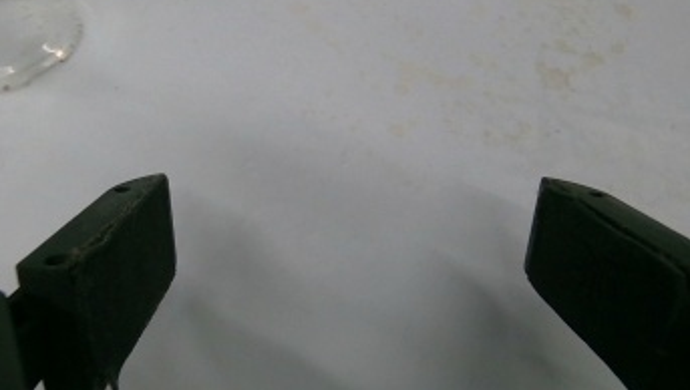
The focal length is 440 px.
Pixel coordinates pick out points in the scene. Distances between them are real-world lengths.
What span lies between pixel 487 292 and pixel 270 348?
0.184 feet

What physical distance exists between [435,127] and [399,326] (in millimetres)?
62

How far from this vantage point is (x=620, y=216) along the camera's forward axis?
0.257 ft

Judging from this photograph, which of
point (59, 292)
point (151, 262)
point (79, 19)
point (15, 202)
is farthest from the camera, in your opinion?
point (79, 19)

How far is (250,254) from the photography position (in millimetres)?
112

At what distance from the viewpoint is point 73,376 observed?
0.199 ft

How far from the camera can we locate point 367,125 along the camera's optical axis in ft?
0.440

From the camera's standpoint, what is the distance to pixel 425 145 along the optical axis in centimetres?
13.3

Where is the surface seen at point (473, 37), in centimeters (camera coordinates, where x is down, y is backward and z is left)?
(-5.6, -15.6, -4.5)

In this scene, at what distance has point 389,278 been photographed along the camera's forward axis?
0.113m

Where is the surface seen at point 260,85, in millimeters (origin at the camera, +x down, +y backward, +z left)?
(-35, -137, 27)

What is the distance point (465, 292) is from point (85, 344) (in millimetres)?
86

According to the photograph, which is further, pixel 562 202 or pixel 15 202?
pixel 15 202

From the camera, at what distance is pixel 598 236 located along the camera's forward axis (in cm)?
7.8

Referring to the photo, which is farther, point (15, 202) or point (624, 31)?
point (624, 31)

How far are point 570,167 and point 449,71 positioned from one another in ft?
0.157

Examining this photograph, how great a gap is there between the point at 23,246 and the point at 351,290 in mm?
85

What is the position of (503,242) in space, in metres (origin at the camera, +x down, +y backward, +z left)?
(0.013, -0.121, -0.043)

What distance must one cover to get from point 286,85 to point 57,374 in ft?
0.334

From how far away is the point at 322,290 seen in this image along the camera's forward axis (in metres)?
0.110

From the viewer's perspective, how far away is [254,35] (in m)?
0.147

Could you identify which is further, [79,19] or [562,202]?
[79,19]

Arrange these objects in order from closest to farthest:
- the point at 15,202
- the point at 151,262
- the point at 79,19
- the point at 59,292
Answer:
the point at 59,292
the point at 151,262
the point at 15,202
the point at 79,19
